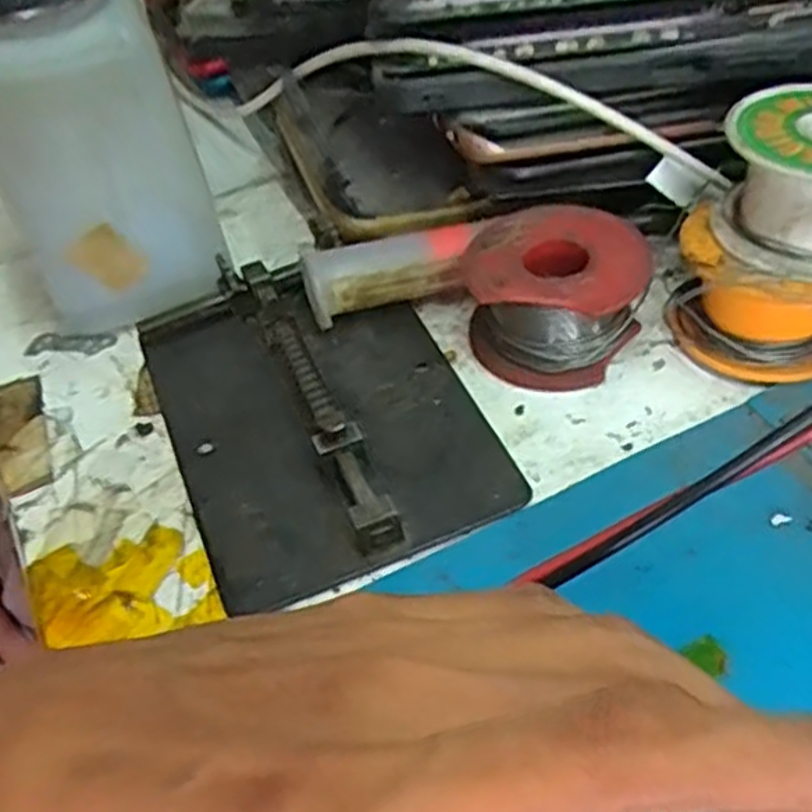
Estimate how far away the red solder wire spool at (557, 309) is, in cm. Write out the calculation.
Opposite edges: (460, 276), (653, 276)
Physical span ≈ 5.5 cm
Span in the image = 653 − 460 = 193 px
Focal length ≈ 870 px
Depth = focal length × physical span / span in the image = 870 × 5.5 / 193 = 24.8 cm
